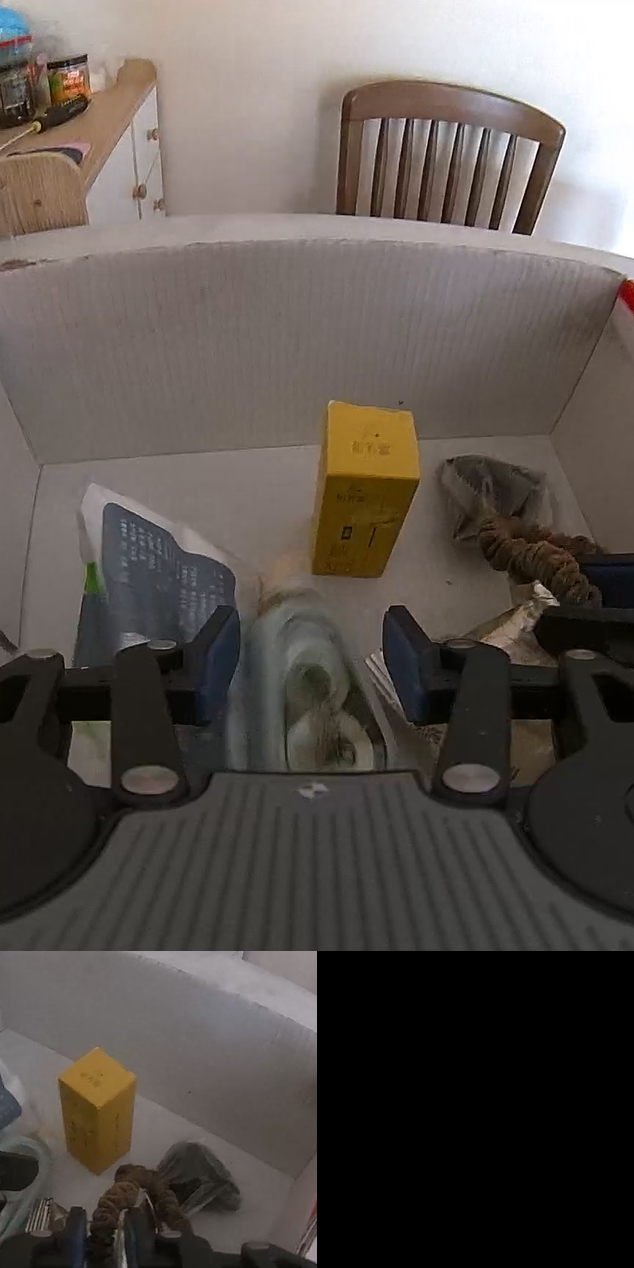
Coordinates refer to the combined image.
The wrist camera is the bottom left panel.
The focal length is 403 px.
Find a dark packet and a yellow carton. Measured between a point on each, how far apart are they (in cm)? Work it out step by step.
Dark packet: at (200, 1176), depth: about 21.4 cm
Yellow carton: at (98, 1111), depth: about 20.4 cm
Gap across the image: about 6.5 cm
Depth gap = 21.4 - 20.4 = 1.0 cm
Distance = sqrt(gap across the image^2 + depth gap^2) = sqrt(6.5^2 + 1.0^2) = 6.6 cm
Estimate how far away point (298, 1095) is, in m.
0.209
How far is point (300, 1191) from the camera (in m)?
0.199
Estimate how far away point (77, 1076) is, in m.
0.212
